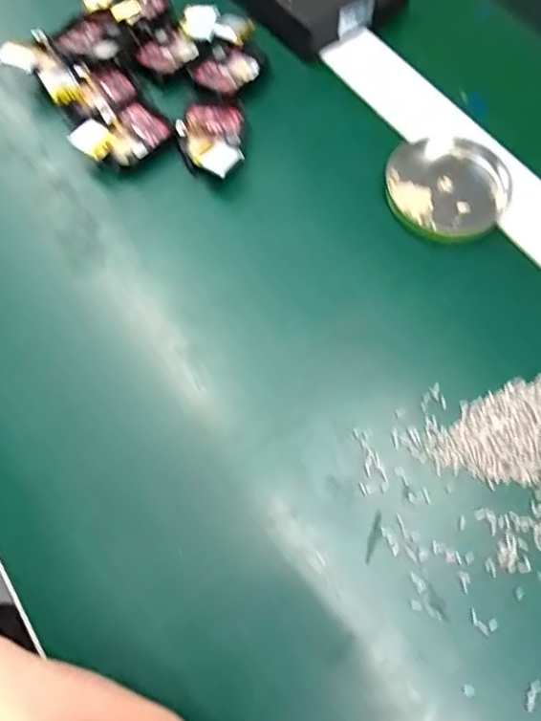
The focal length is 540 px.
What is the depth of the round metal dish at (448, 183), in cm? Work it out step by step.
Edges: (384, 187), (512, 187)
True span ≈ 7.2 cm
Span in the image = 512 − 384 = 128 px
Distance = focal length × true span ÷ span in the image = 540 × 7.2 ÷ 128 = 30.4 cm
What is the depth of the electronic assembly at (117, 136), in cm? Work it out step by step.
Edges: (89, 158), (156, 110)
True span ≈ 4.8 cm
Span in the image = √((156 − 89)² + (158 − 110)²) = 82 px
Distance = focal length × true span ÷ span in the image = 540 × 4.8 ÷ 82 = 31.6 cm
